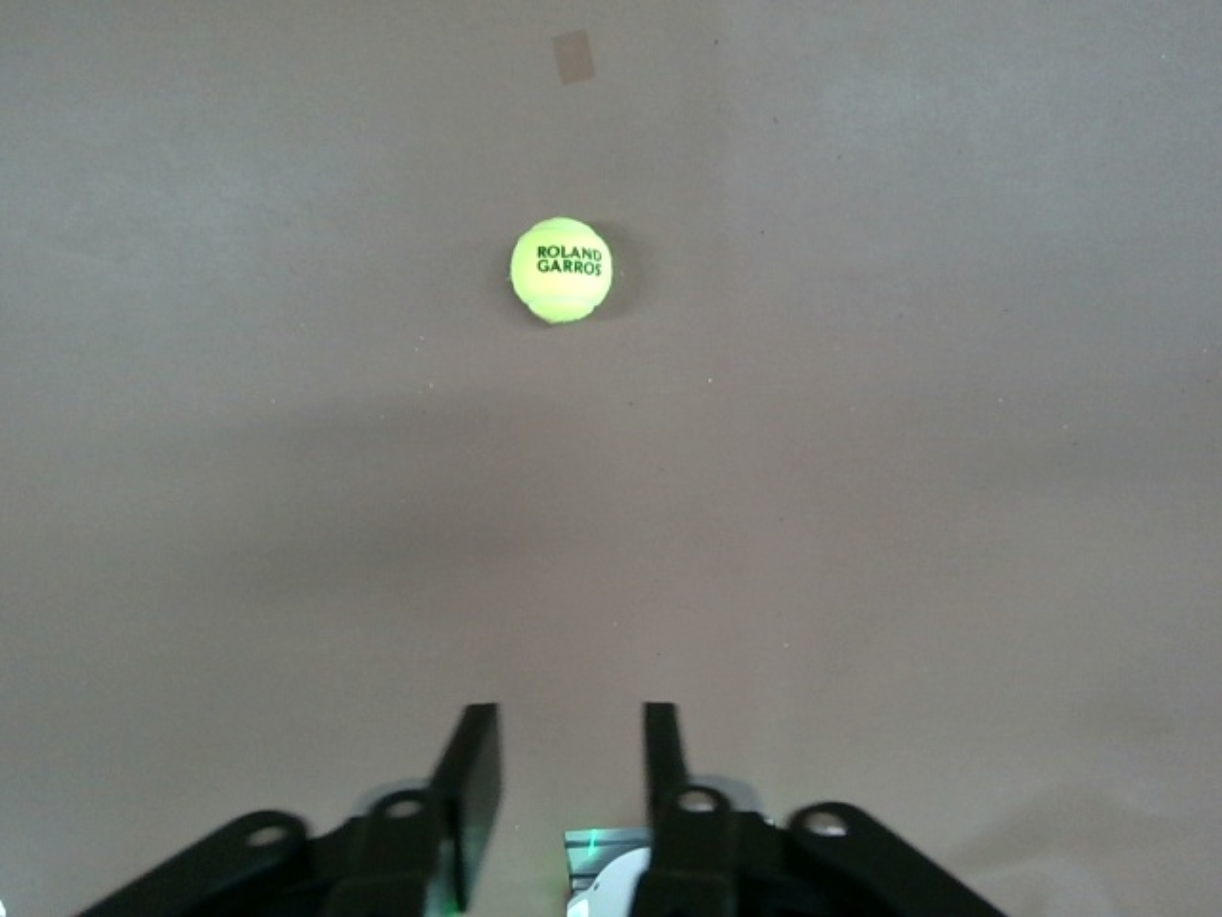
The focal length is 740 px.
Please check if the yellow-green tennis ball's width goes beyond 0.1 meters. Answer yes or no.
no
